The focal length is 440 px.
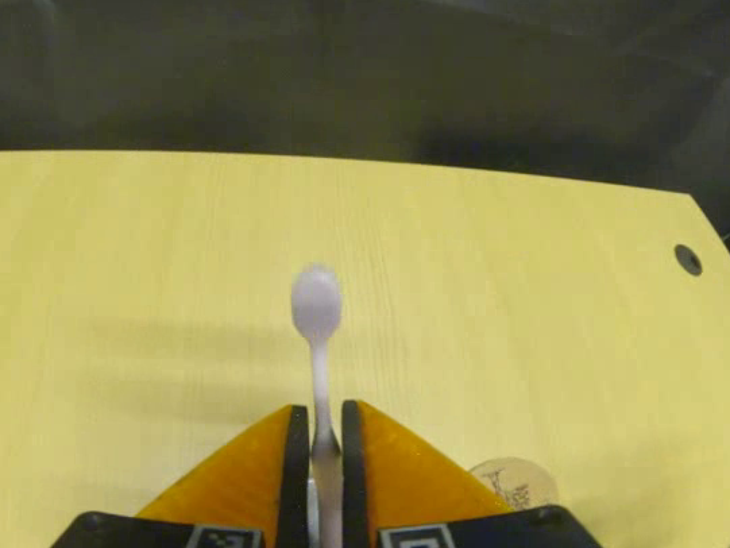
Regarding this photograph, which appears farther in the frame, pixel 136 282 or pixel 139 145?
pixel 139 145

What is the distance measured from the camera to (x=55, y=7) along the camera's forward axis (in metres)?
0.283

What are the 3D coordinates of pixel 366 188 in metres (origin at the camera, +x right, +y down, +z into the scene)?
(0.002, -0.093, 0.403)

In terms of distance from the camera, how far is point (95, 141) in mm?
440

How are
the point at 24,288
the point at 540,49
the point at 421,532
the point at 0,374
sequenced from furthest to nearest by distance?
the point at 540,49
the point at 24,288
the point at 0,374
the point at 421,532

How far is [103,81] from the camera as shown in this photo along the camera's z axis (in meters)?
0.378

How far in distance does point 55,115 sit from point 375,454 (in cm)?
55.7

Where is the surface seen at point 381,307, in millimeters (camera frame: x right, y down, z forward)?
(13, 29, 329)

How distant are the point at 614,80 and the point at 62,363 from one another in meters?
0.669

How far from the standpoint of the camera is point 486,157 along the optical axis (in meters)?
0.522

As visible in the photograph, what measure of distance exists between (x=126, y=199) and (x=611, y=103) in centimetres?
59.1

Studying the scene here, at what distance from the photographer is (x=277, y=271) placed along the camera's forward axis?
1.077ft

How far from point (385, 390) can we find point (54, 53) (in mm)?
527

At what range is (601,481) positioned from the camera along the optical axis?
270 millimetres

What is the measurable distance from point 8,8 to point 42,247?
34.0cm

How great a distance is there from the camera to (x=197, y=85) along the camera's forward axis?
0.405 meters

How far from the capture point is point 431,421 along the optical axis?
0.282 metres

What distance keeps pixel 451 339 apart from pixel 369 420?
19.8 cm

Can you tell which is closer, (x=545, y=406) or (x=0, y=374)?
(x=0, y=374)

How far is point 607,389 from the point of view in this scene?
0.320 m

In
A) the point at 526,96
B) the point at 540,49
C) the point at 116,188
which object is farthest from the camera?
the point at 526,96

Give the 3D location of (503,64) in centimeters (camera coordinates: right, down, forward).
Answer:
(16.6, -26.1, 41.1)

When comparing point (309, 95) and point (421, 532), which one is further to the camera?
point (309, 95)
